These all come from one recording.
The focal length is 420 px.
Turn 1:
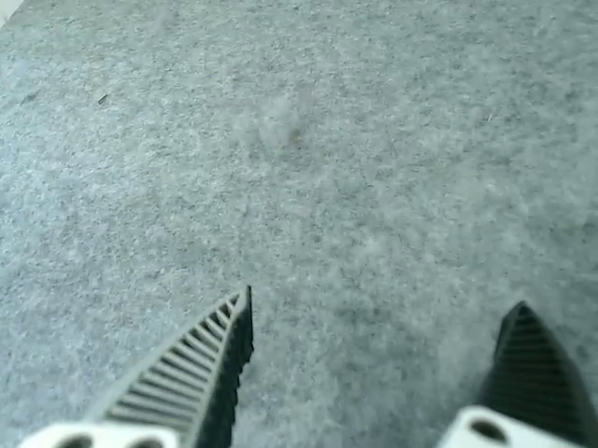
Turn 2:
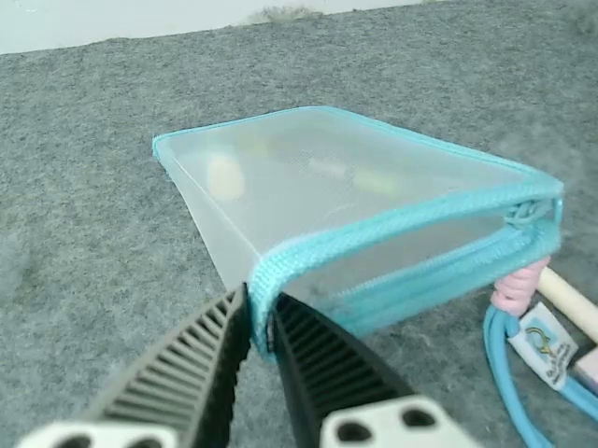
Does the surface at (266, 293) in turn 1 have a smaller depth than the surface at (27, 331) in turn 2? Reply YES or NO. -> YES
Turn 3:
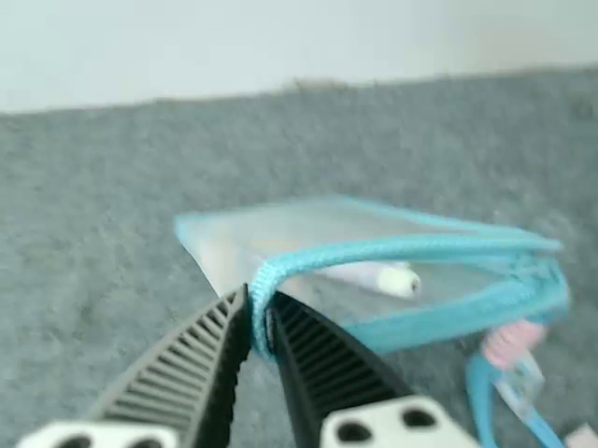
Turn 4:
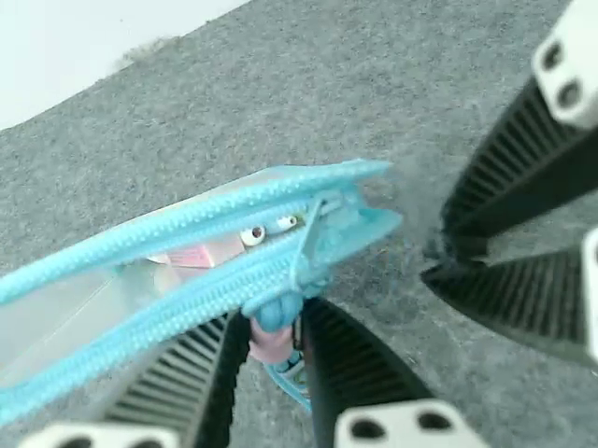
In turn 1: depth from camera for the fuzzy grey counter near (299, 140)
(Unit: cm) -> 24.0 centimeters
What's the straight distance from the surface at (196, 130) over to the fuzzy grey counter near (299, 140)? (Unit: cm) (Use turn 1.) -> 6.9 centimeters
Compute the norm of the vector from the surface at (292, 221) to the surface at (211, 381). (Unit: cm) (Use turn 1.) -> 13.0 centimeters
